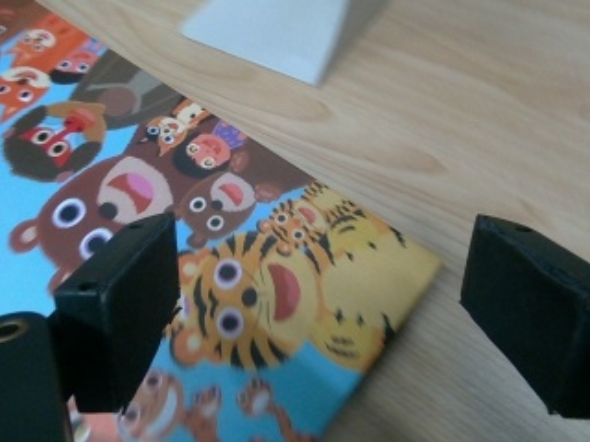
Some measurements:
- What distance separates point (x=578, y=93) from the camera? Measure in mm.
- 164 mm
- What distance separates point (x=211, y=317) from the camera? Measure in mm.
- 127 mm
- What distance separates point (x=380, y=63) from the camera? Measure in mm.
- 179 mm
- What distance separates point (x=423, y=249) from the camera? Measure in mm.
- 135 mm
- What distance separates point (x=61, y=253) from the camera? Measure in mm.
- 140 mm
